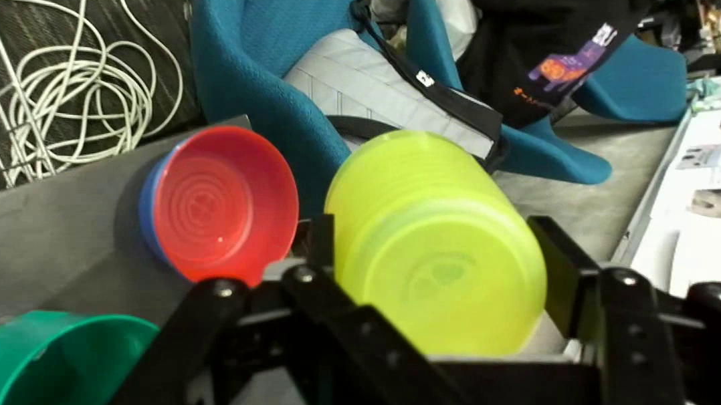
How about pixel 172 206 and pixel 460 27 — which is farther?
pixel 460 27

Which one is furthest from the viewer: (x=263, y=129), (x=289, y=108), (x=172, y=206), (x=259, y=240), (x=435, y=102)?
(x=435, y=102)

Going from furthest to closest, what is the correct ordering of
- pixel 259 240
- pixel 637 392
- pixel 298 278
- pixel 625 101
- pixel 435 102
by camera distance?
pixel 625 101, pixel 435 102, pixel 259 240, pixel 298 278, pixel 637 392

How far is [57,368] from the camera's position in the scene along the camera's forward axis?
30.1 cm

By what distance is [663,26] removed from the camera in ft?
13.44

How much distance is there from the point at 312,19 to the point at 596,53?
2.475ft

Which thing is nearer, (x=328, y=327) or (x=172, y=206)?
(x=328, y=327)

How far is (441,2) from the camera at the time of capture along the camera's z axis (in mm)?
1348

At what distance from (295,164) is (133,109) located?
0.66 metres

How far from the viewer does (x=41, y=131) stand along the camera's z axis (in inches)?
40.45

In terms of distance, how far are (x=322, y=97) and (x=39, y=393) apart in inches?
32.67

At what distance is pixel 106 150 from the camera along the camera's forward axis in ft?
3.75

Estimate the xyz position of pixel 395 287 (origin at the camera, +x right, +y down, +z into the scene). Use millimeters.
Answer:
(10, 24, 139)

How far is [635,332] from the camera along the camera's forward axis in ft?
0.32

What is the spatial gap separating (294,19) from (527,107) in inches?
28.79

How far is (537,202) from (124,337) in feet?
6.57

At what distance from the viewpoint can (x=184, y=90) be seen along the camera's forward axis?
4.251ft

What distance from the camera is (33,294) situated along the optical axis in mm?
300

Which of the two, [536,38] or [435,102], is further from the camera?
[536,38]

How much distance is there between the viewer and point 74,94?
3.546 feet

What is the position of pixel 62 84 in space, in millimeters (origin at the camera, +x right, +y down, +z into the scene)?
(-664, -263, 1065)

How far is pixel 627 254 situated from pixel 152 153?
1.37 metres

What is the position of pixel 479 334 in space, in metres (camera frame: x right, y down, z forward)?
(0.035, 0.039, 0.146)
